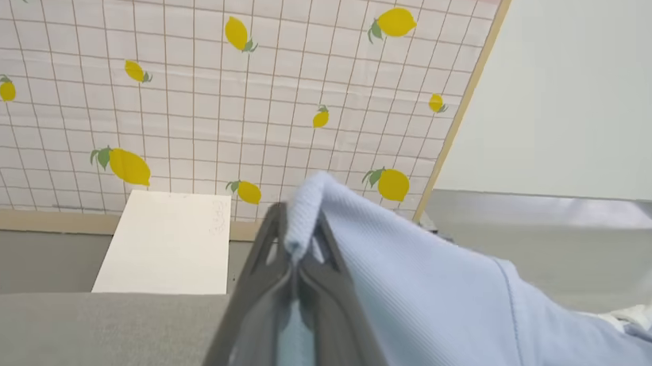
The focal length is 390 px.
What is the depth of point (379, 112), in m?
0.800
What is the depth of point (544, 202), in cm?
136.3
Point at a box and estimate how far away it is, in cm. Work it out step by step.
Pixel: (165, 244)
Edges: (111, 240), (228, 246)
Apparent span = sqrt((228 - 111)^2 + (246 - 240)^2) = 117 px
Physical span ≈ 22.3 cm
Depth = focal length * physical span / apparent span = 390 * 22.3 / 117 = 74.3 cm
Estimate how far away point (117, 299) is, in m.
0.396
